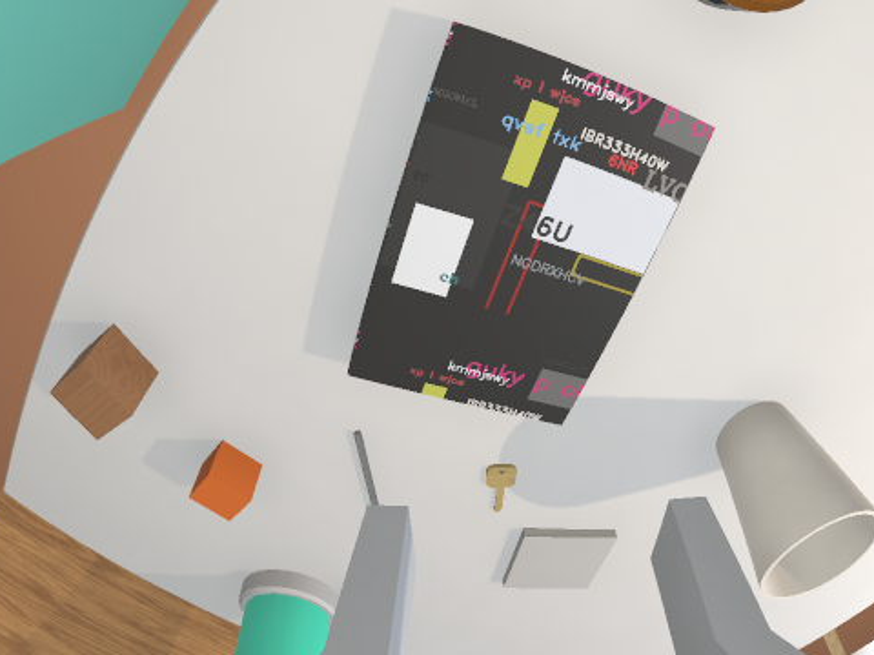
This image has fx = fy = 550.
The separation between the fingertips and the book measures 17.0 cm.
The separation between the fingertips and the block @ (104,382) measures 26.7 cm.
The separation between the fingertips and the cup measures 24.2 cm.
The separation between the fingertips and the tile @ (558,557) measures 34.0 cm.
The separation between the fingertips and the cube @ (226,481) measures 27.8 cm.
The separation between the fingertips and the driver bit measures 26.4 cm.
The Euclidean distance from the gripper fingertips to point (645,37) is 21.8 cm.
